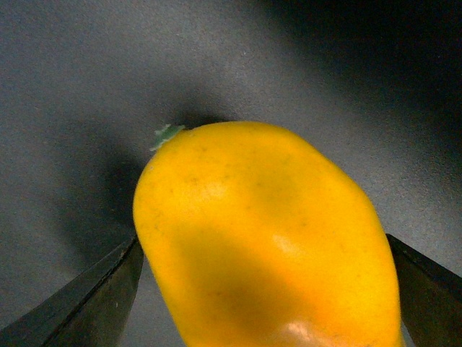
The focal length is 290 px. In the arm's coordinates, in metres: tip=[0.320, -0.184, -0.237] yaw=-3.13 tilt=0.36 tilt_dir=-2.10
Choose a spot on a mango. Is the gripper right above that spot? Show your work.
Mango: at (266, 238)
Going straight down, the gripper lands at: (254, 241)
Error right in the picture ≈ -0.006 m (as if seen from straight overhead; perspective puts the point's pixel right of the landing spot)
Error up in the picture ≈ 0.015 m
Picture right, in the arm's axes = (cos(yaw), sin(yaw)) = (cos(-3.13), sin(-3.13)) = (-1.000, -0.012)
Picture up, in the arm's axes = (-sin(yaw), cos(yaw)) = (0.012, -1.000)
Move = error right × picture right + error up × picture up = -0.006 × (-1.000, -0.012) + 0.015 × (0.012, -1.000) = (0.006, -0.015) m
Goal = tip + move = (0.320, -0.184) + (0.006, -0.015) = (0.326, -0.199) m
Length of the move = √(0.006² + (-0.015)²) = 0.016 m
Lined up (within 0.02 m)? 0.016 < 0.02, so yes
